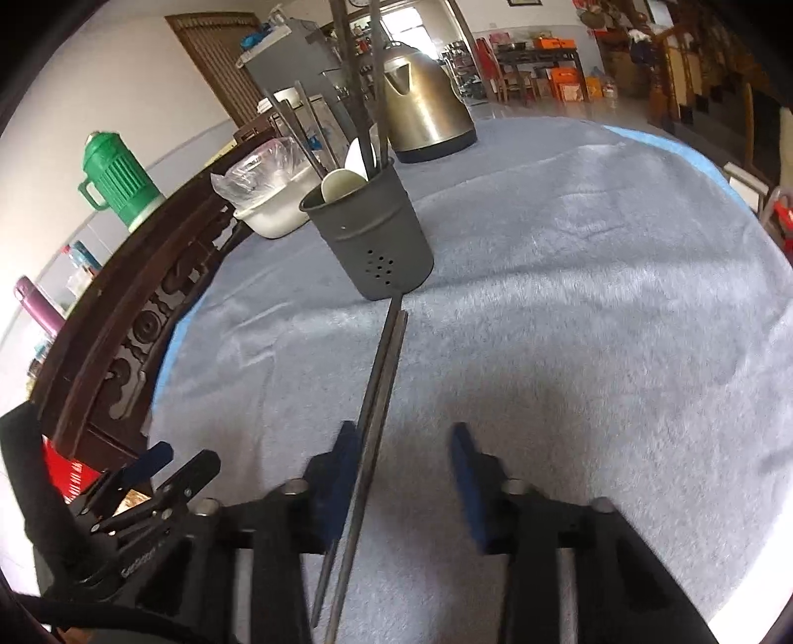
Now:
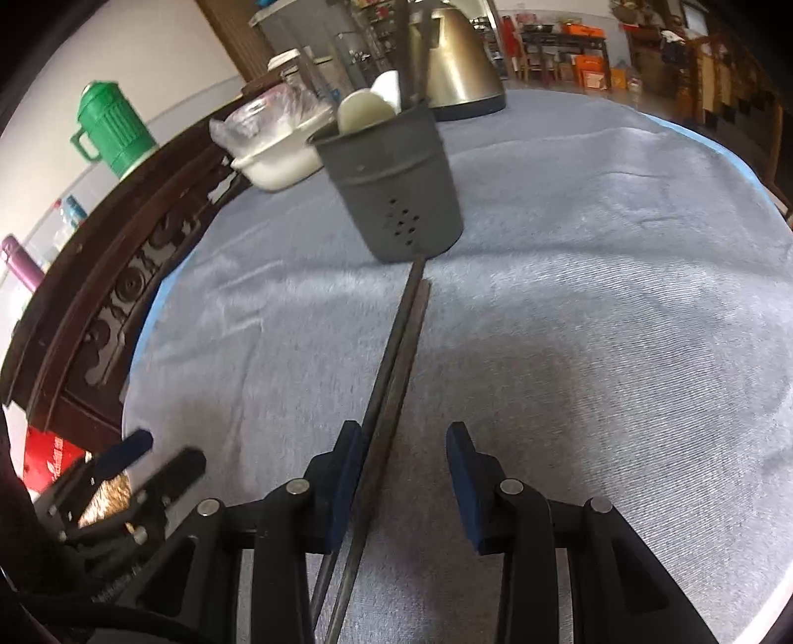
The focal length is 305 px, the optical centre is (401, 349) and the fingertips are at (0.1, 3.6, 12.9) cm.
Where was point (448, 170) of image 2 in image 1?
[415, 217]
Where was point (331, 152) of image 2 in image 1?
[319, 216]
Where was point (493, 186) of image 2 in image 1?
[462, 221]
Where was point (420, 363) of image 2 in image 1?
[400, 376]
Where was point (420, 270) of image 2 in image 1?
[398, 304]
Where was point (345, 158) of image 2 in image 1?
[330, 221]
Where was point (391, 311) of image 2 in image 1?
[376, 338]
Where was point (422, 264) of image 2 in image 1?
[399, 298]
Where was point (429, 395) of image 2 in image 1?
[407, 399]
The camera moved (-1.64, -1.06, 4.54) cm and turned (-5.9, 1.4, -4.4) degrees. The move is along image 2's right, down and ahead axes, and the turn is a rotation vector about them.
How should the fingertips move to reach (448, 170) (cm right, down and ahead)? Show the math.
Match in image 1: (415, 217)
Lens distortion: too large to triangulate
Estimated depth ~ 17.0 cm
Right of the camera ~ 3.0 cm
Down from the camera ~ -11.5 cm
Offset = (right, down, depth) - fingertips = (3.0, -11.5, 17.0) - (0.1, 3.6, 12.9) = (2.9, -15.1, 4.1) cm
Between the fingers? no
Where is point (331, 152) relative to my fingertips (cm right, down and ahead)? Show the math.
Match in image 1: (319, 216)
Lens distortion: too large to triangulate
Estimated depth ~ 14.0 cm
Right of the camera ~ -3.9 cm
Down from the camera ~ -10.9 cm
Offset = (right, down, depth) - fingertips = (-3.9, -10.9, 14.0) - (0.1, 3.6, 12.9) = (-4.0, -14.5, 1.1) cm
Between the fingers? no
